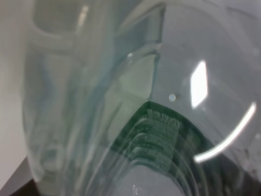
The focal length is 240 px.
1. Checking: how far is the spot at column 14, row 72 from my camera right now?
25.7 centimetres.
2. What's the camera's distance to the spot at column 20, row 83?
27.6 centimetres.
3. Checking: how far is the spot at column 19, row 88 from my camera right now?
27.7 centimetres.
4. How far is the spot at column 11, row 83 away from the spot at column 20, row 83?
1.6 centimetres.
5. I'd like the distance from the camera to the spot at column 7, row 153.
29.7 centimetres.
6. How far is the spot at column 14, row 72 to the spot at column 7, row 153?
10.4 centimetres.
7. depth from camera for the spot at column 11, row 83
25.9 centimetres.
